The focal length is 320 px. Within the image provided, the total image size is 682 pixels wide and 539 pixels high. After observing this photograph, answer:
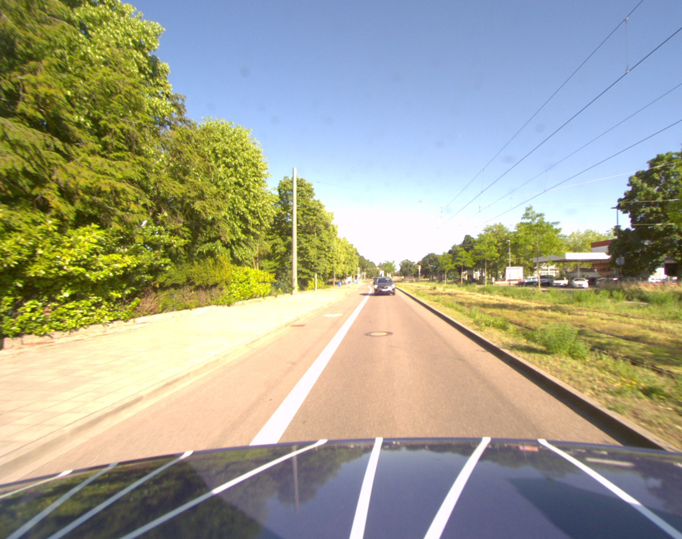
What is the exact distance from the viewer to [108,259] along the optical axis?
30.7ft

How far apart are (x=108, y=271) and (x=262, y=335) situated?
3946mm

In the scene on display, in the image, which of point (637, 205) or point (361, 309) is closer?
point (361, 309)

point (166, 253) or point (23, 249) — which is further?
point (166, 253)

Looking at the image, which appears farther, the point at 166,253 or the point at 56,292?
the point at 166,253

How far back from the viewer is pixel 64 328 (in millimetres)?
8259

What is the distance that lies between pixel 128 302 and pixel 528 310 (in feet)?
54.2

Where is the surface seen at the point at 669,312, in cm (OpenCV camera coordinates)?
(1272, 164, 1070)

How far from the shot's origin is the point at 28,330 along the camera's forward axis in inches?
296

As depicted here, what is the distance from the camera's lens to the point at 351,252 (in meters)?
63.2

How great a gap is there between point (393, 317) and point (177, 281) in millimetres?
8188

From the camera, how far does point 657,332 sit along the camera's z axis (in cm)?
790

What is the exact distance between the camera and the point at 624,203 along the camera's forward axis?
2617 cm

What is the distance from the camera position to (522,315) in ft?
41.0

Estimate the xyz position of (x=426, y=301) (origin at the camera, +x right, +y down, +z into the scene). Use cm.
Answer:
(534, 201, 1895)

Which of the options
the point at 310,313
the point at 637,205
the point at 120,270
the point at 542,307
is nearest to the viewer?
the point at 120,270

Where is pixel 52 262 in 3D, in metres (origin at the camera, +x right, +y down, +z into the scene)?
(-5.81, -0.12, 7.31)

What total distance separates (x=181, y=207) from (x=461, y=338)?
10.6 meters

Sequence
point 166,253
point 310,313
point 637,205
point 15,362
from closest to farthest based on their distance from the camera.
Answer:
1. point 15,362
2. point 166,253
3. point 310,313
4. point 637,205

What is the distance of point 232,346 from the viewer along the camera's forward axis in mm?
8006

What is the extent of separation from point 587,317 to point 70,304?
16.4m

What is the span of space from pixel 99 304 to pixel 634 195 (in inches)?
1478

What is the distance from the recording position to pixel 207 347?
7.90 m
